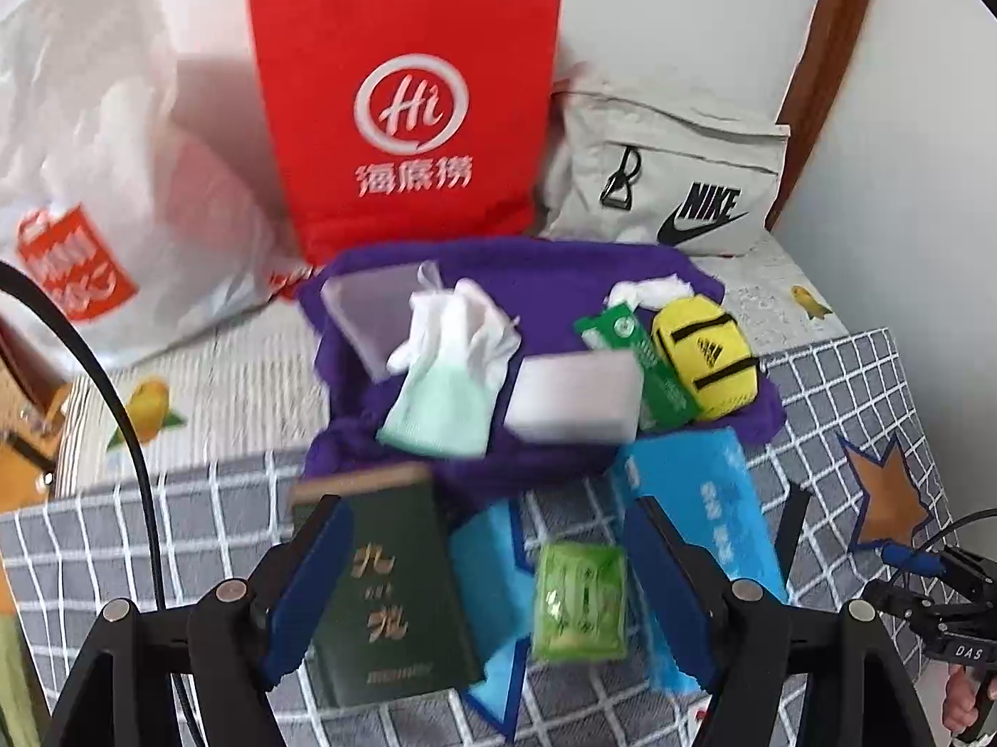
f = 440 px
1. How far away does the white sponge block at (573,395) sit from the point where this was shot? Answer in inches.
about 10.3 in
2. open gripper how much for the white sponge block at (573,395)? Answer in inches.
about 2.2 in
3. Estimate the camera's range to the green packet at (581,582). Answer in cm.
about 23.0 cm
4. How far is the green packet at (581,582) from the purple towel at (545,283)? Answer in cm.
about 25.9 cm
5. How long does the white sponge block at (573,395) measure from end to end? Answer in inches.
about 3.3 in
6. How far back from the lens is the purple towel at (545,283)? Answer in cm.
about 38.7 cm
